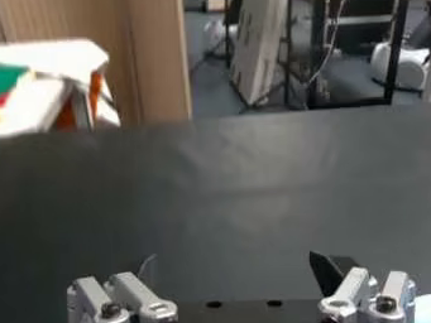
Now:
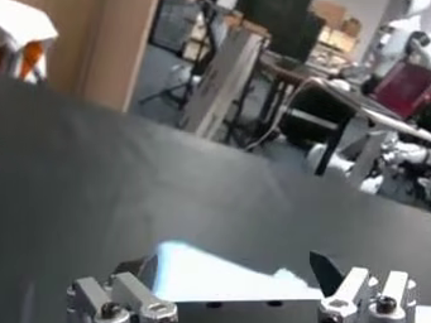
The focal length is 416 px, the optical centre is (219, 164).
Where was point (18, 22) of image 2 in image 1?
[74, 62]
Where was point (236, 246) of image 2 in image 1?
[393, 220]
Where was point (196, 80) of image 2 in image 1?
[233, 30]
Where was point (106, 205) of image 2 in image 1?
[260, 226]
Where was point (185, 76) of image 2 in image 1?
[220, 30]
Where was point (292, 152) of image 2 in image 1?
[352, 62]
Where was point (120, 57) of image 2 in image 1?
[165, 46]
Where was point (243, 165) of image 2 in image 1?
[350, 126]
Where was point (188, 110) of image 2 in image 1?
[237, 64]
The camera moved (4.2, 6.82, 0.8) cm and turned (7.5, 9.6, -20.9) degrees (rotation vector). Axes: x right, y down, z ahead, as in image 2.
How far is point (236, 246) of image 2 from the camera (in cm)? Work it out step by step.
Match in image 1: (393, 220)
Lens distortion: small
Corrected for the turn = (393, 220) rotated by (-7.5, -9.6, 20.9) degrees = (282, 317)
Parallax in y = 317 − 246 = 71 px
Pixels from centre = 317 − 164 = 153 px
Depth = (focal length × move down − pixels from centre × move ahead) ÷ parallax = (416 × 6.82 − 153 × 0.8) ÷ 71 = (2837.12 − 122.4) ÷ 71 = 2714.72 ÷ 71 = 38.2 cm
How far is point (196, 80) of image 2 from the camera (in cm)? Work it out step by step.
Match in image 1: (233, 30)
Lens distortion: small
Corrected for the turn = (233, 30) rotated by (-7.5, -9.6, 20.9) degrees = (201, 88)
Parallax in y = 88 − 80 = 8 px, too small to triangulate
Depth ≈ 375.8 cm
